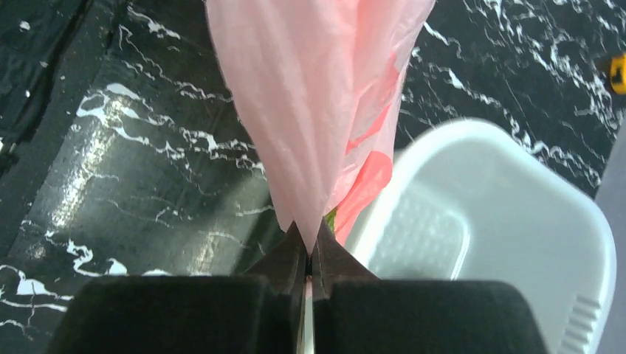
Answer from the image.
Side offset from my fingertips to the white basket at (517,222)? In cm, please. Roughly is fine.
23 centimeters right

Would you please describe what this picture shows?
A dark gripper is holding a pink plastic bag beside a white container on a black surface with white marble-like veins.

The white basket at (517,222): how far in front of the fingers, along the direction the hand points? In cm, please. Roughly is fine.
11 centimeters

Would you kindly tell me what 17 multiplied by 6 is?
17 multiplied by 6 is 102.

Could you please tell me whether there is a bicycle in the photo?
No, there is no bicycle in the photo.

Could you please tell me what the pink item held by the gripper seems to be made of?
Thin plastic film

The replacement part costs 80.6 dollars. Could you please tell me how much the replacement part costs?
The replacement part costs 80.6 dollars.

